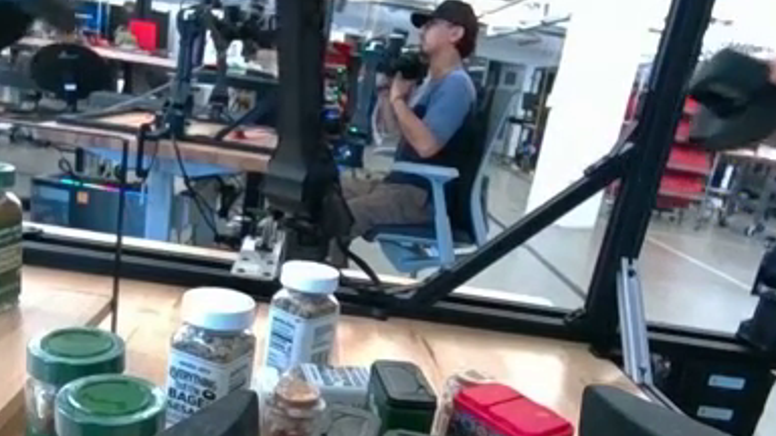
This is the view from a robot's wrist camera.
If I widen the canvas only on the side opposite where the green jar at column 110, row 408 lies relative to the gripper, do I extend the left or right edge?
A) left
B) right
B)
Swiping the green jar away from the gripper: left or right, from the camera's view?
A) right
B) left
B)
